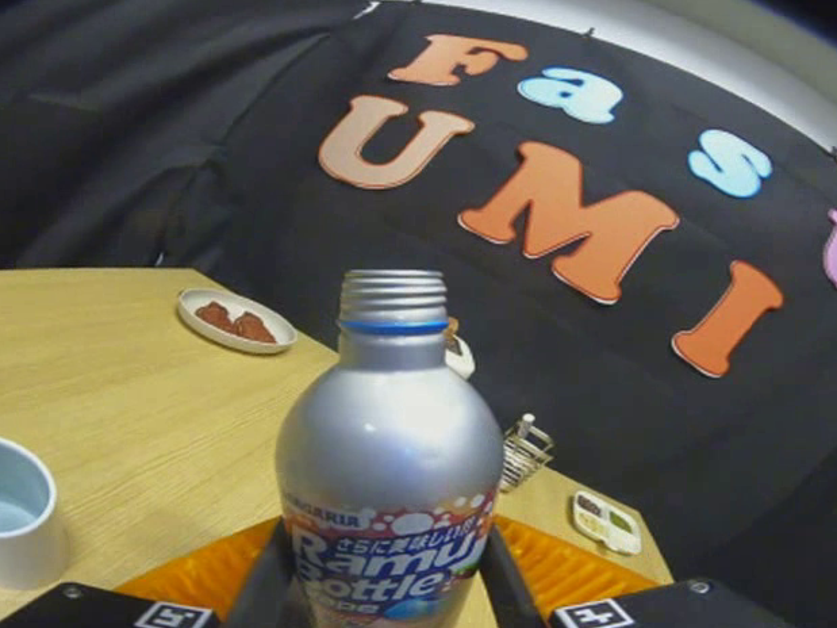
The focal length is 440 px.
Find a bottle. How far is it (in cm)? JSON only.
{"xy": [387, 460], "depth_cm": 10.0}
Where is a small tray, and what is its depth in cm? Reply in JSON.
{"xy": [606, 523], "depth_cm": 63.3}
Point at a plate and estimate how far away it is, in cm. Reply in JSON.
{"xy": [235, 320], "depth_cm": 71.9}
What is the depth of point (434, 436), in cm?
10.3
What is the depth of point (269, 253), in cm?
94.6
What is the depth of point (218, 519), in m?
0.30
